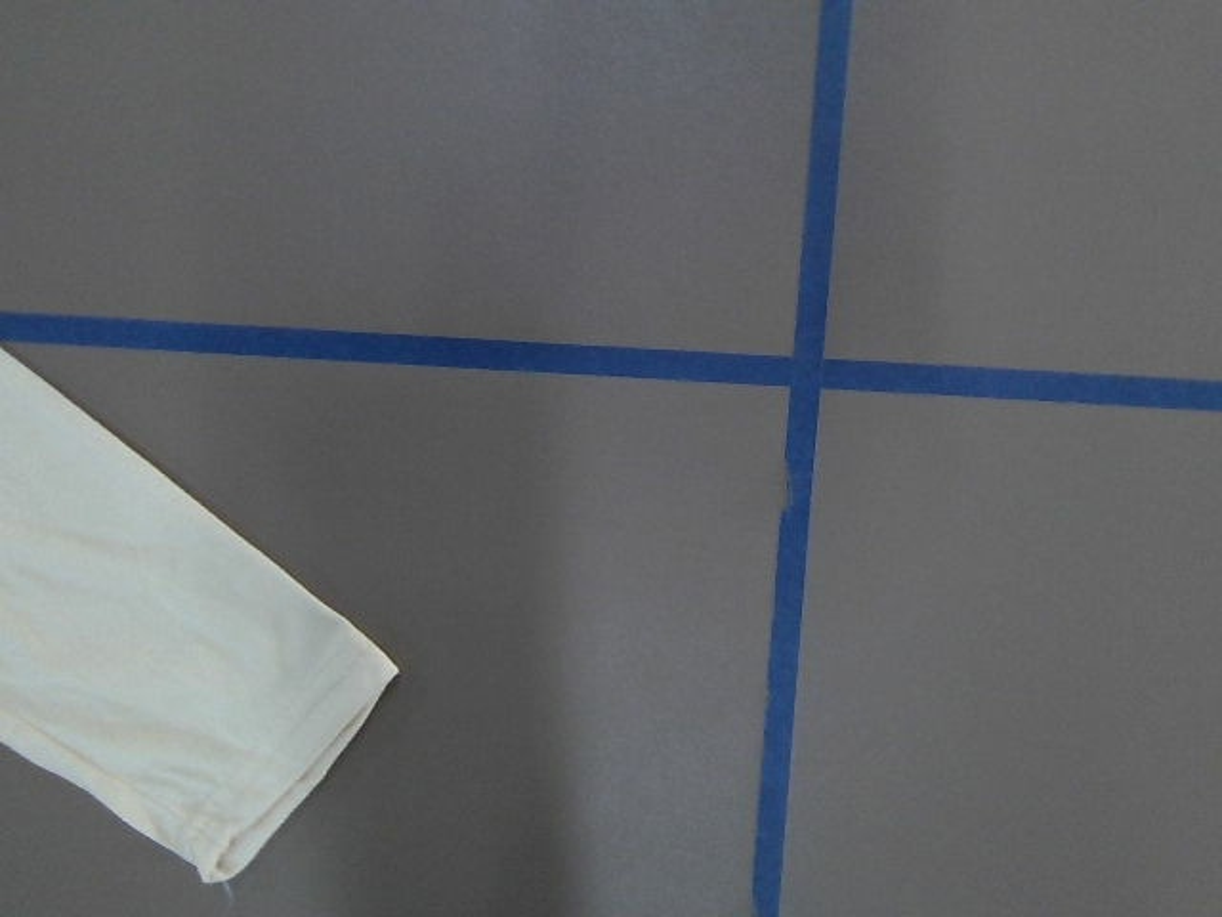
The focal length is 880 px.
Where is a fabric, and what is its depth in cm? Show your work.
Location: (176, 677)
Edge pixels: (15, 749), (204, 511)
Size in pixels = sqrt((204 - 15)**2 + (749 - 511)**2) = 304 px
Actual size ~ 10.7 cm
Distance = focal length * actual size / size in pixels = 880 * 10.7 / 304 = 31.0 cm
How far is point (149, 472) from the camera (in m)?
0.30
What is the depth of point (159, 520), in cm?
29.9
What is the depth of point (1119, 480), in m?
0.29
